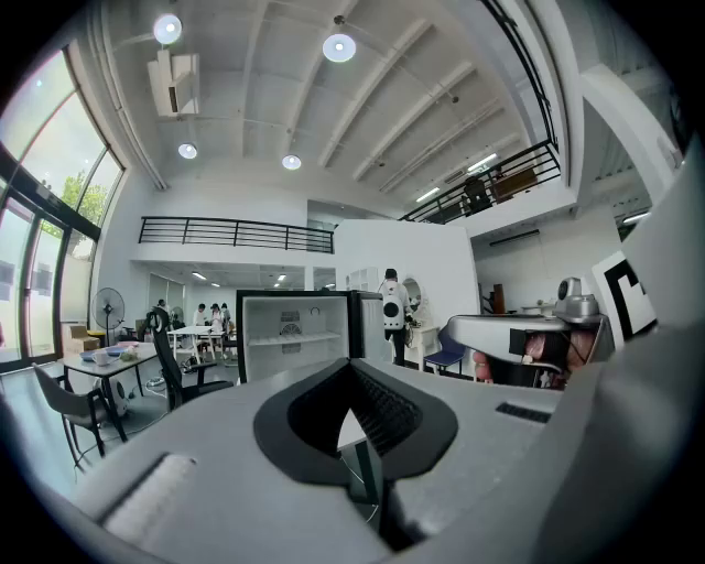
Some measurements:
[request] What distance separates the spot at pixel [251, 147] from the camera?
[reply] 3.74m.
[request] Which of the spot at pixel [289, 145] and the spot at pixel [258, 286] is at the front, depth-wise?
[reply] The spot at pixel [289, 145].
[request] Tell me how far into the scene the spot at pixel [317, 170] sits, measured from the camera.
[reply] 5.17m.
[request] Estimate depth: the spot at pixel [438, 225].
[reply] 2.25m.
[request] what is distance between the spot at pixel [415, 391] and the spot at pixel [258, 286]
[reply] 5.95m.
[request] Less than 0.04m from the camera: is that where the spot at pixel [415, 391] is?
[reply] No.
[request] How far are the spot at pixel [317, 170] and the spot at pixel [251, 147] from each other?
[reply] 2.30m.
